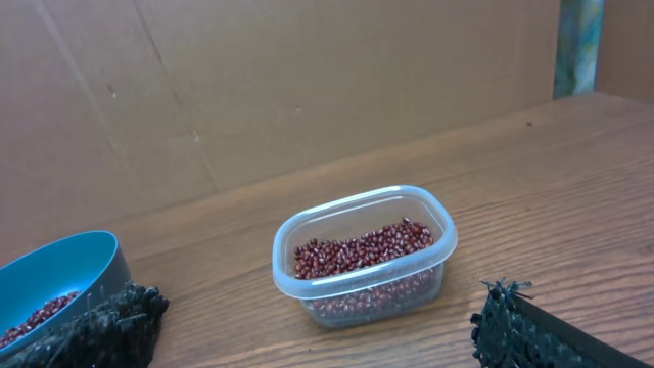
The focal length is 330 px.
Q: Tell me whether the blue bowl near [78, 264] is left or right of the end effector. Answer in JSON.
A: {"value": "left"}
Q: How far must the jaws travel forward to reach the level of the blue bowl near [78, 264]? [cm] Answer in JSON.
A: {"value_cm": 23.0}
